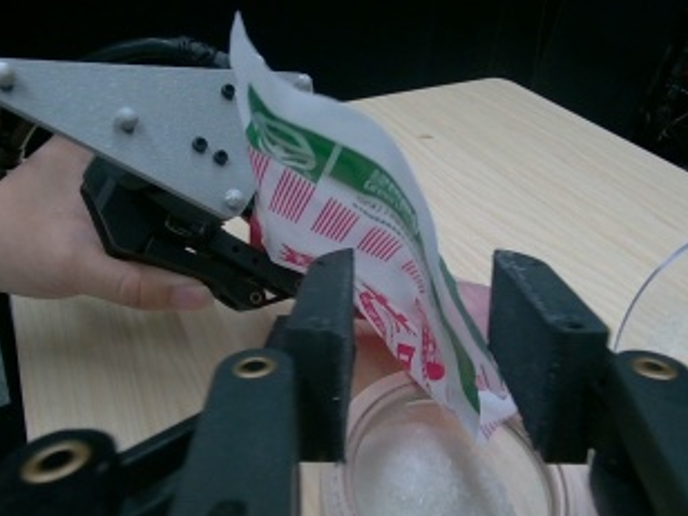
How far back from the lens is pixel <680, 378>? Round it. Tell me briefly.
It's roughly 6 cm from the lens.

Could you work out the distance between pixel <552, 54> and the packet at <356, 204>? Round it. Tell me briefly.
Just about 154 cm.

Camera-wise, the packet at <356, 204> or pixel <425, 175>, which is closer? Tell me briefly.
The packet at <356, 204>, I think.

